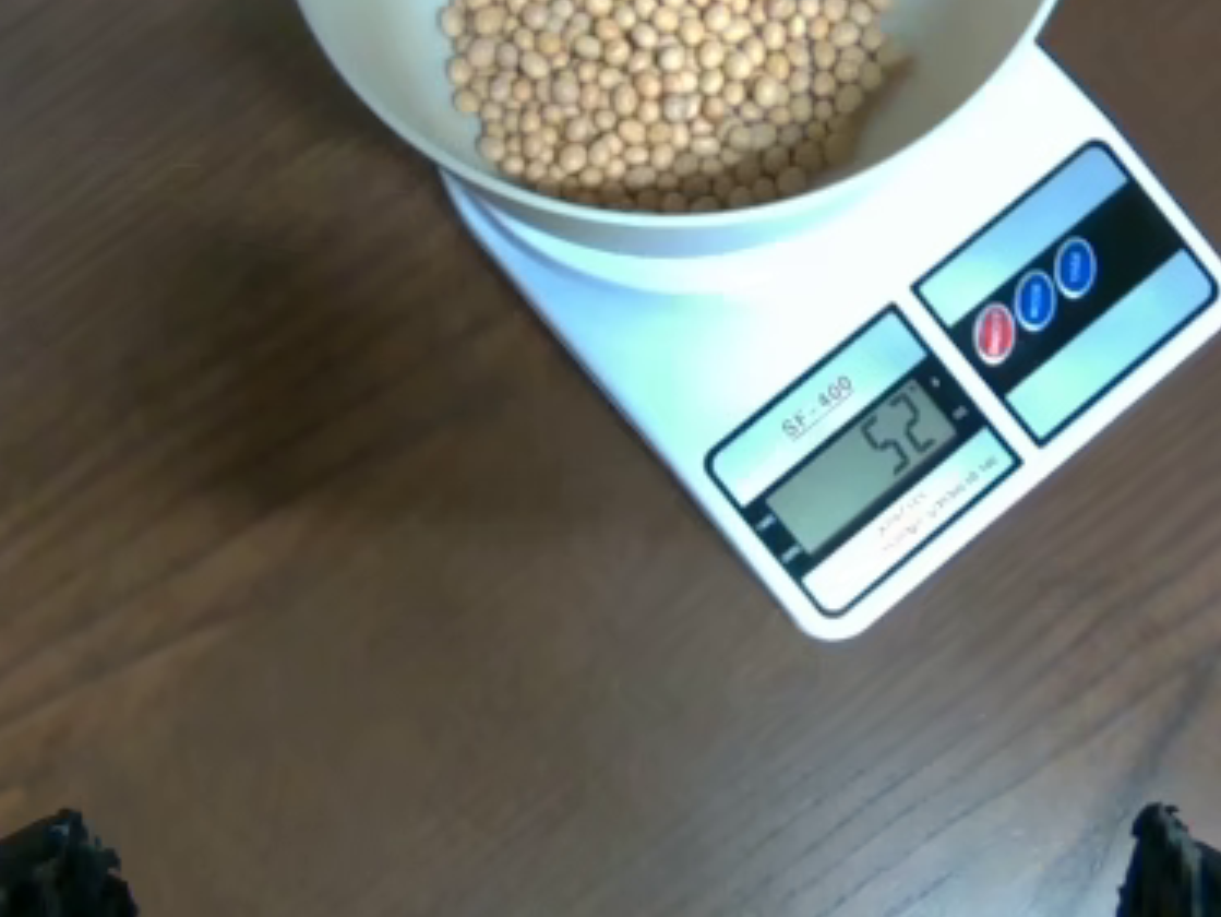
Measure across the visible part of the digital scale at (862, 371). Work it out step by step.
Physical size ≈ 15.4 cm
Edges: (633, 422), (1058, 68)
Apparent size = √((1058 − 633)² + (422 − 68)²) = 553 px
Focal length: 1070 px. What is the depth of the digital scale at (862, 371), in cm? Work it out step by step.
Distance = focal length × physical size ÷ apparent size = 1070 × 15.4 ÷ 553 = 29.8 cm
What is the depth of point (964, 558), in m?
0.300
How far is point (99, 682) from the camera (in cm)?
30.1
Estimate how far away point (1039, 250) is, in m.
0.289
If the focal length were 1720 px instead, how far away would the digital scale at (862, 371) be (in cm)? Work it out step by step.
Distance = focal length × physical size ÷ apparent size = 1720 × 15.4 ÷ 553 = 47.9 cm
